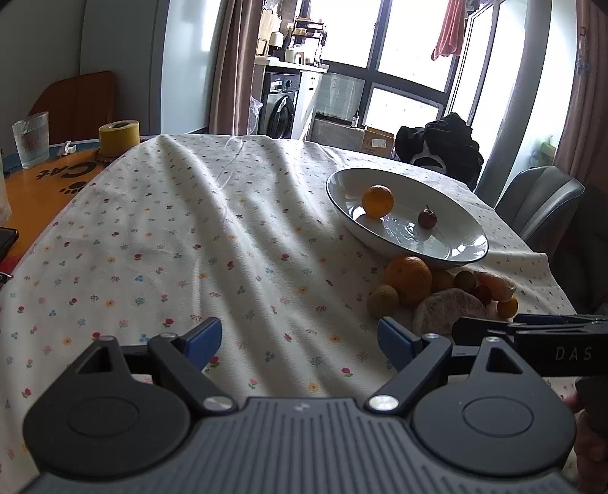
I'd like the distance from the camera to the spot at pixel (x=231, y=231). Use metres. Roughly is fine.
0.25 metres

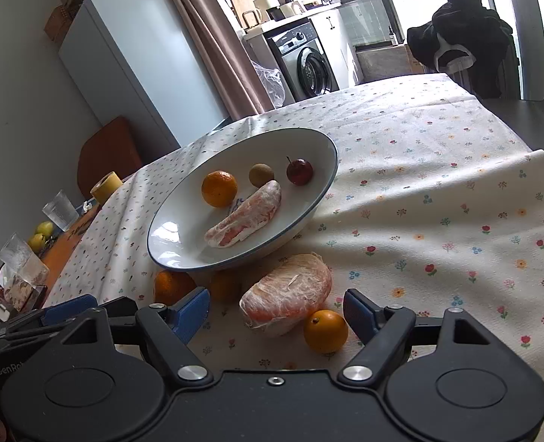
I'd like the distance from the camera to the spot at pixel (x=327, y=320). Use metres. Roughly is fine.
0.14 metres

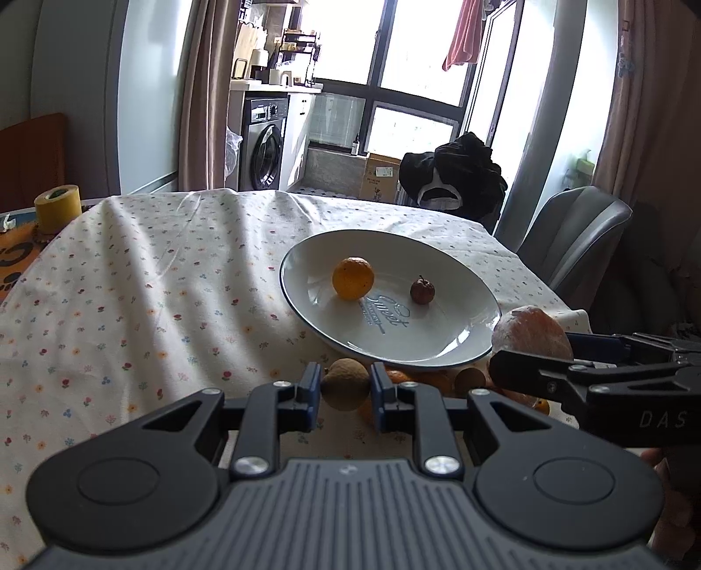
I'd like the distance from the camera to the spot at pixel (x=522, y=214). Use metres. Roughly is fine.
1.20 metres

